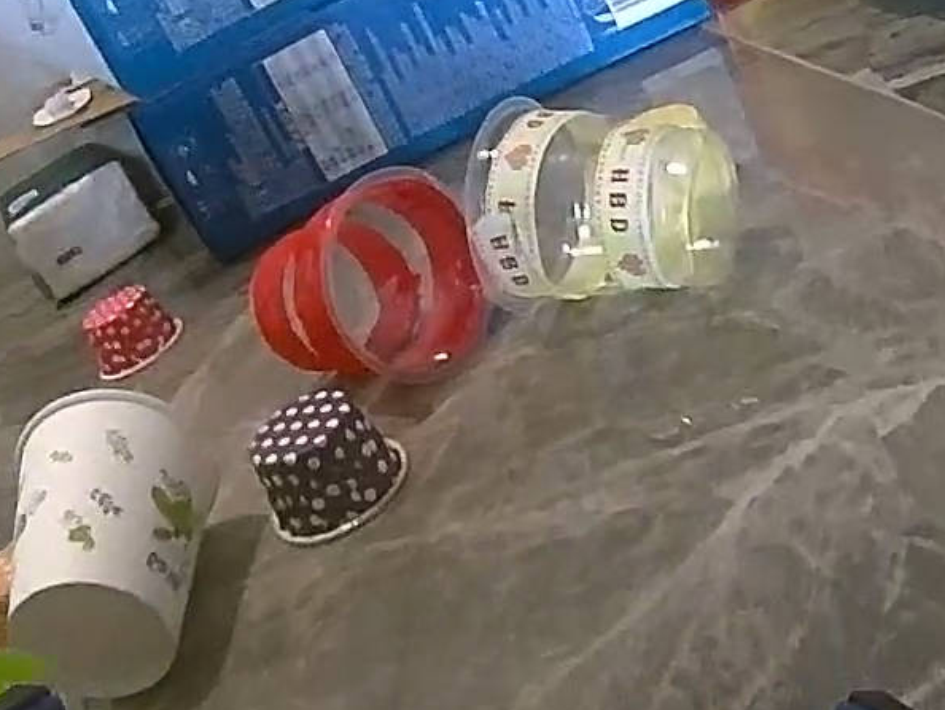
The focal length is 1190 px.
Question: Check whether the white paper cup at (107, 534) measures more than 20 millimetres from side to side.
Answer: Yes.

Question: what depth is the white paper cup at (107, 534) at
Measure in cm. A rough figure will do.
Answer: 34 centimetres.

